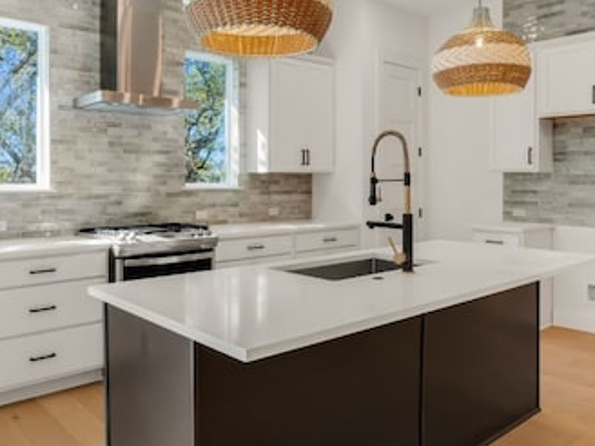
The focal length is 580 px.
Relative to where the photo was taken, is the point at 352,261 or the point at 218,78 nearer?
the point at 352,261

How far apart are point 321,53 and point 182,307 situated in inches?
163

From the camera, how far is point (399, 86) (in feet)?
18.2

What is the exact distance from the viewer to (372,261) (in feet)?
9.79

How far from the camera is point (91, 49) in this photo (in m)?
4.01

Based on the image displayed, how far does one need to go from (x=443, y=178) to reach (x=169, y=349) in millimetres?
4607

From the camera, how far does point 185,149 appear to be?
183 inches

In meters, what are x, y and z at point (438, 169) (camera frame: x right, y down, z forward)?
(1.43, -0.56, 5.95)

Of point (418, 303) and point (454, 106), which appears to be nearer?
point (418, 303)

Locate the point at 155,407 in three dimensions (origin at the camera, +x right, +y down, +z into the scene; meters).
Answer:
(-0.46, 0.59, 1.88)

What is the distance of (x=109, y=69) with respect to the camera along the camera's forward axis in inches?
153

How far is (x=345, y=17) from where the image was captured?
17.3 feet

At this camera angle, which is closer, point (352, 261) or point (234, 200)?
point (352, 261)

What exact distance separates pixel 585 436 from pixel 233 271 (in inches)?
79.6

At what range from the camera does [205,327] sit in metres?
1.62

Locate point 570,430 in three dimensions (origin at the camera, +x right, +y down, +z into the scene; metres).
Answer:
(1.41, 1.07, 3.15)

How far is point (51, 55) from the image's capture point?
12.5 ft

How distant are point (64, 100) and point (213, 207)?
1.51 metres

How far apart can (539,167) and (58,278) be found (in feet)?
12.9

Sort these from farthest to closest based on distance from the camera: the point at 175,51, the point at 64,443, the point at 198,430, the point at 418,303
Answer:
1. the point at 175,51
2. the point at 64,443
3. the point at 418,303
4. the point at 198,430

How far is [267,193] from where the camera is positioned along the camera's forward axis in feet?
17.3

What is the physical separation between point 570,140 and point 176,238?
350 centimetres

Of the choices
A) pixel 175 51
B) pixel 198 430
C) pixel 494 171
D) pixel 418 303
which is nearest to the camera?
pixel 198 430
